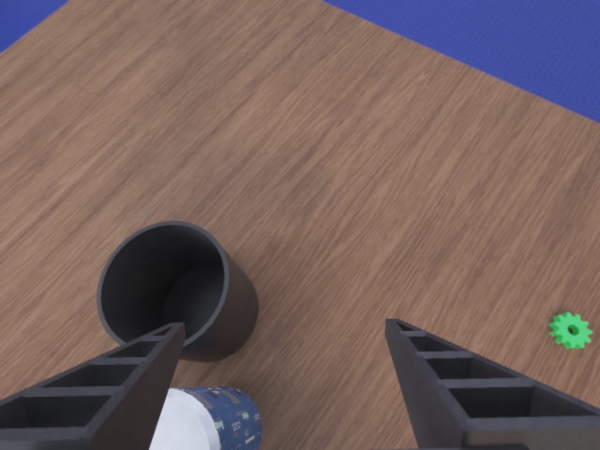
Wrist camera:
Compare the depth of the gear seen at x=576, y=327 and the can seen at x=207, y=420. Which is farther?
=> the gear
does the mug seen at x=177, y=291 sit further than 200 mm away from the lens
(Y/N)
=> Y
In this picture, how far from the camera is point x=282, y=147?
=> 397 mm
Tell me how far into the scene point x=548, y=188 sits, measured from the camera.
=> 351 mm
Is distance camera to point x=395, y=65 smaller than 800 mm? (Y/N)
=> Y
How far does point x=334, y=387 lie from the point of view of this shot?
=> 302 mm
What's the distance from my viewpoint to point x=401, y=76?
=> 420 mm
